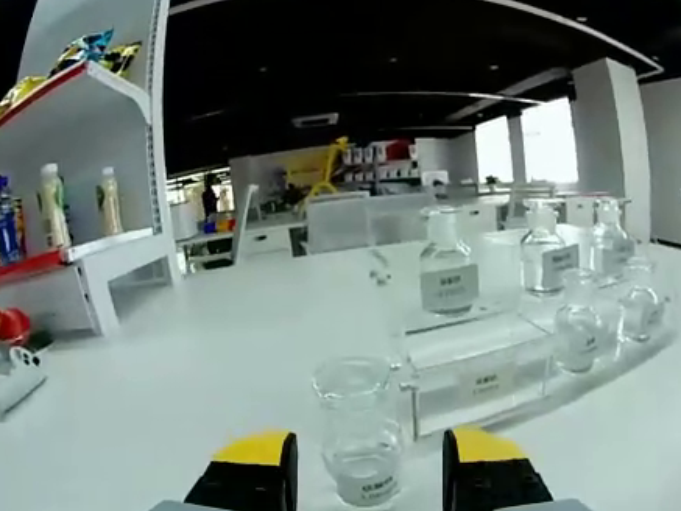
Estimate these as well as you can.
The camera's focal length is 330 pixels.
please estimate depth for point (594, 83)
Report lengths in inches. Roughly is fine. 111
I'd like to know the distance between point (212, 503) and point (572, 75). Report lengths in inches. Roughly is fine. 202
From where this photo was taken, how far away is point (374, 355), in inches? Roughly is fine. 14
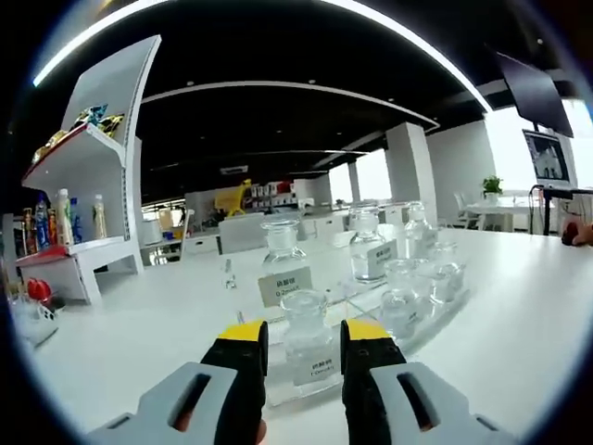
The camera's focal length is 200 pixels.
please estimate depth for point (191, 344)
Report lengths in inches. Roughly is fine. 8
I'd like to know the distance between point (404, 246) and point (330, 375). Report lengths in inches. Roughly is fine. 8
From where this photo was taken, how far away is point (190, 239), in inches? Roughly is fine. 77
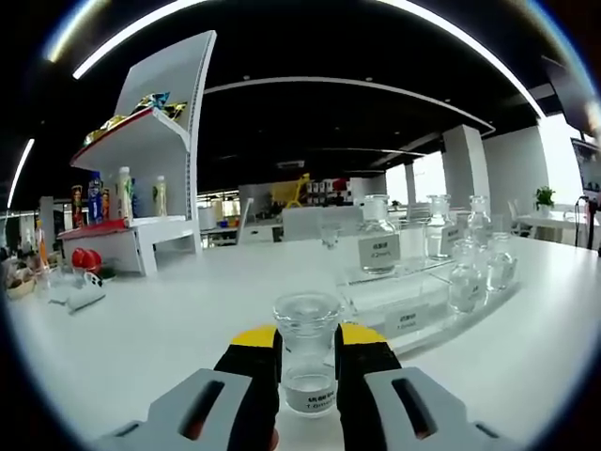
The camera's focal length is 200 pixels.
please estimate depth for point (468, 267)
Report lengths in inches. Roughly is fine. 7
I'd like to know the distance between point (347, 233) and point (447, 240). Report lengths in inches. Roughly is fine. 33
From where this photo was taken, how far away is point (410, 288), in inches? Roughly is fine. 7
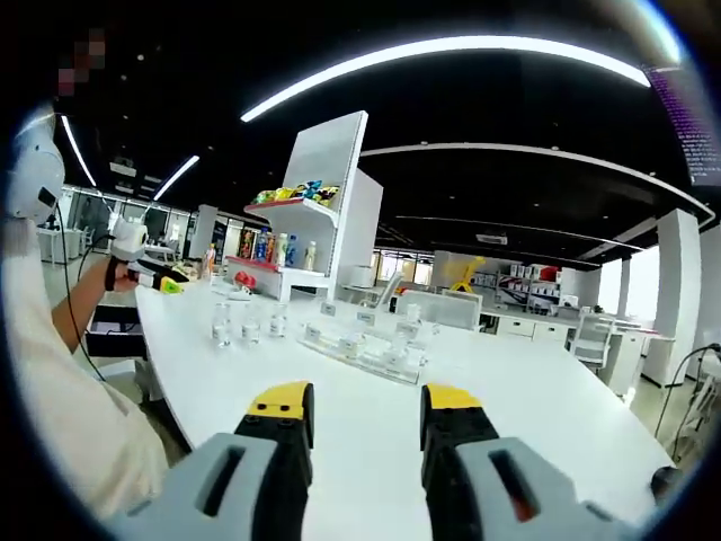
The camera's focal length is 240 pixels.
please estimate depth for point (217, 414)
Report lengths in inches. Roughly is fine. 9
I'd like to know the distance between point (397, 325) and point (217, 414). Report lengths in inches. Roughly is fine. 16
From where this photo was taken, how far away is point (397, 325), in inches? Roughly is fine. 21
